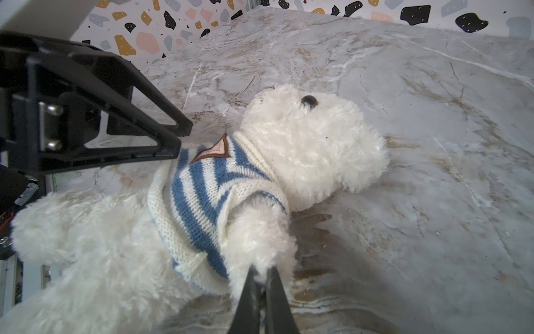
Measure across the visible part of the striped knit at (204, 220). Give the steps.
Physical size ≈ 7.7 cm
Edges: (164, 241), (277, 184)
Size in the image = √((277 - 164)² + (241 - 184)²) = 127 px
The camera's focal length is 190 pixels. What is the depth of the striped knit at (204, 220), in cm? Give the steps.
Distance from the camera = focal length × physical size / size in the image = 190 × 7.7 / 127 = 11.5 cm
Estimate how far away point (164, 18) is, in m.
0.564
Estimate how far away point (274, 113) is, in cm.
16.1
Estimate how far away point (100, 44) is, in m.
0.500
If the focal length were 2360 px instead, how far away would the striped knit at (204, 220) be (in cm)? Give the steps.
Distance from the camera = focal length × physical size / size in the image = 2360 × 7.7 / 127 = 143.1 cm
